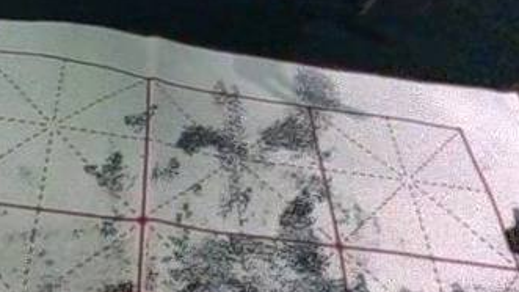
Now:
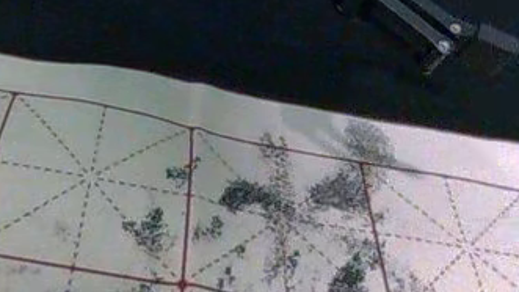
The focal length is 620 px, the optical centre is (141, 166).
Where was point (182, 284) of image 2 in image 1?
[142, 220]
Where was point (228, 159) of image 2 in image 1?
[183, 106]
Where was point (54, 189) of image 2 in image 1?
[17, 137]
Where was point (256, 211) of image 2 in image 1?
[210, 152]
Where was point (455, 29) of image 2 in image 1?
out of view
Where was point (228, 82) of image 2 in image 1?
[182, 35]
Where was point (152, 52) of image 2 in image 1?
[109, 9]
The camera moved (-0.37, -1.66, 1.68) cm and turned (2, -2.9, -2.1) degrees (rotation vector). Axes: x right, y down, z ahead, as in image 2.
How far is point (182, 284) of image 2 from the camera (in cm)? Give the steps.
Same point in image 1: (142, 220)
Lens distortion: small
Corrected for the turn = (142, 220) rotated by (-2, 2.9, 2.1) degrees = (171, 243)
Disparity in y = 243 - 284 = -41 px
Pixels from centre = 243 - 166 = 77 px
Depth = (focal length * move down - pixels from centre * move ahead) / disparity = (620 * (-1.66) - 77 * 1.68) / (-41) = (-1029.2 - 129.36) / (-41) = -1158.56 / (-41) = 28.3 cm
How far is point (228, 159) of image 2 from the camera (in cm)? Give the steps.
Same point in image 1: (183, 106)
Lens distortion: small
Corrected for the turn = (183, 106) rotated by (-2, 2.9, 2.1) degrees = (216, 130)
Disparity in y = 130 - 159 = -29 px
Pixels from centre = 130 - 166 = -36 px
Depth = (focal length * move down - pixels from centre * move ahead) / disparity = (620 * (-1.66) - (-36) * 1.68) / (-29) = (-1029.2 - (-60.48)) / (-29) = -968.72 / (-29) = 33.4 cm
